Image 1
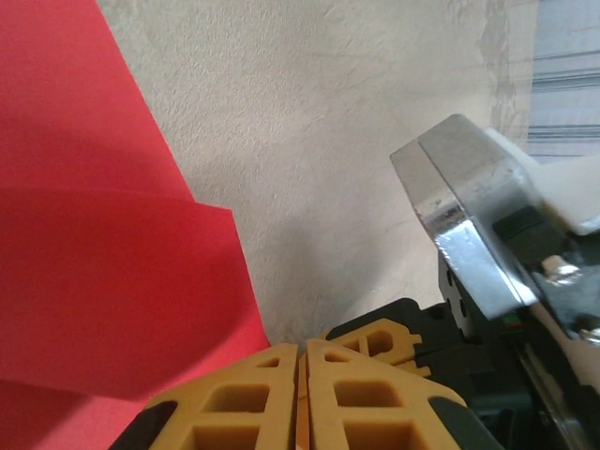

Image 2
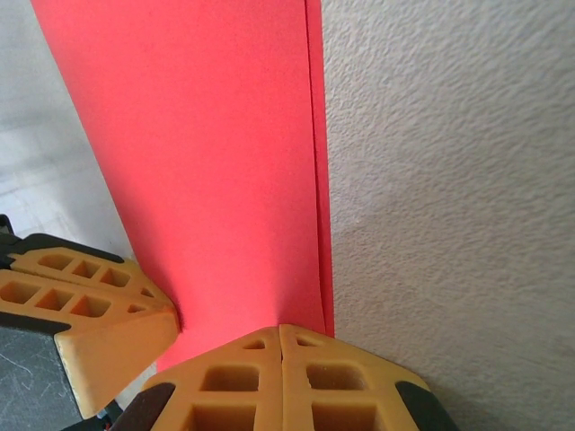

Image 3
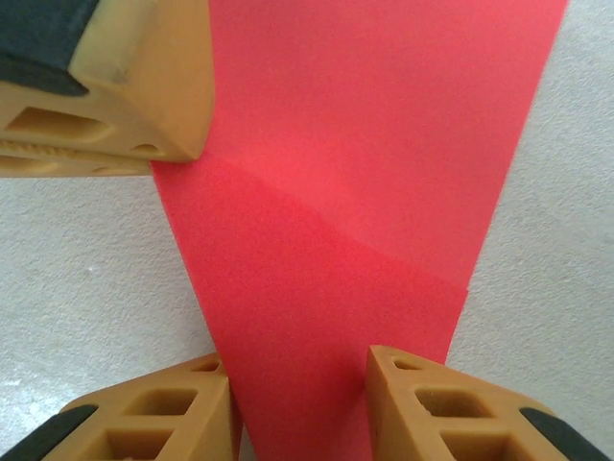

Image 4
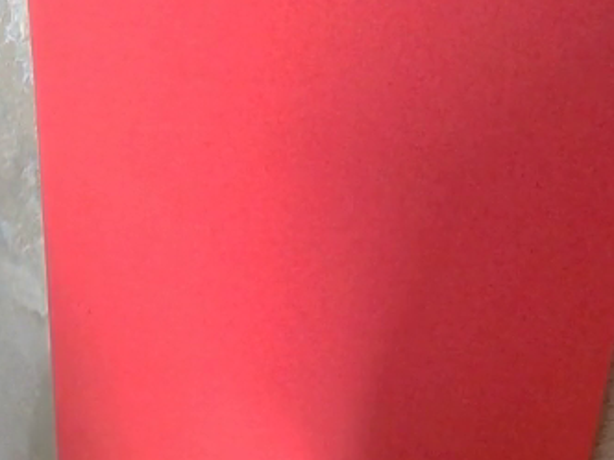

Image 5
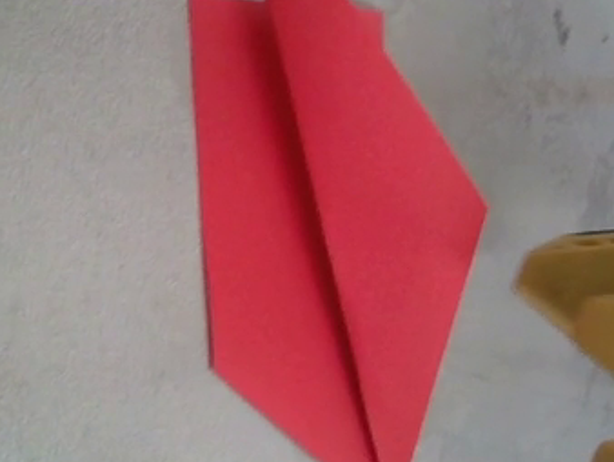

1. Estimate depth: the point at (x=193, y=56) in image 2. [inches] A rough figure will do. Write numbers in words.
three inches
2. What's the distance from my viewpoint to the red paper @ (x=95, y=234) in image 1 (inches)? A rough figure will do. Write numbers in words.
three inches
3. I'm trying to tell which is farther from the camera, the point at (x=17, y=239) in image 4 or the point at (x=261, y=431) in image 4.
the point at (x=17, y=239) in image 4
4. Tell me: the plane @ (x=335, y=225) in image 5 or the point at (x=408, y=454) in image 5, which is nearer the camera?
the plane @ (x=335, y=225) in image 5
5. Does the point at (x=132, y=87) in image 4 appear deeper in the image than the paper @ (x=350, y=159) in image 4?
yes
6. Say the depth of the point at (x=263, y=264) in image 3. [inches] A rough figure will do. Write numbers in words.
four inches
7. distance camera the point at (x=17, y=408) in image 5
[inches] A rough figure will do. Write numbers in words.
six inches
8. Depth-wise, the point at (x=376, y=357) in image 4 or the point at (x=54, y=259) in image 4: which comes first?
the point at (x=376, y=357) in image 4
